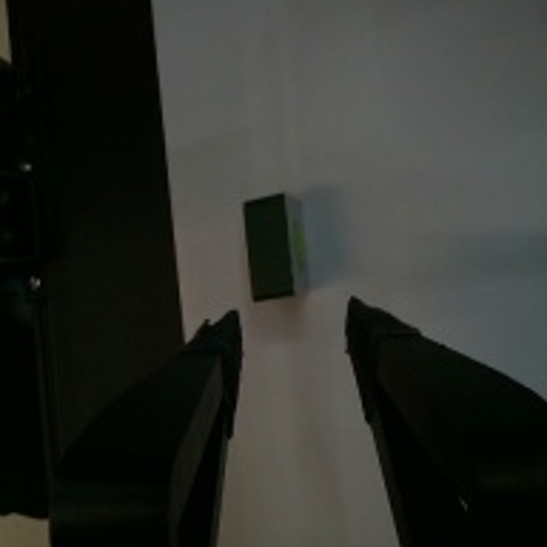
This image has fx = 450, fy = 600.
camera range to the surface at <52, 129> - 28.8 cm.
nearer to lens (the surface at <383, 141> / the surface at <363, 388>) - The surface at <363, 388>.
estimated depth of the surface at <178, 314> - 26.4 cm.
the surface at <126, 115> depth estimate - 27.3 cm.
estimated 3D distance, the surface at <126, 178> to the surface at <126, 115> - 2.9 cm.
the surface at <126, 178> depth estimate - 27.4 cm.
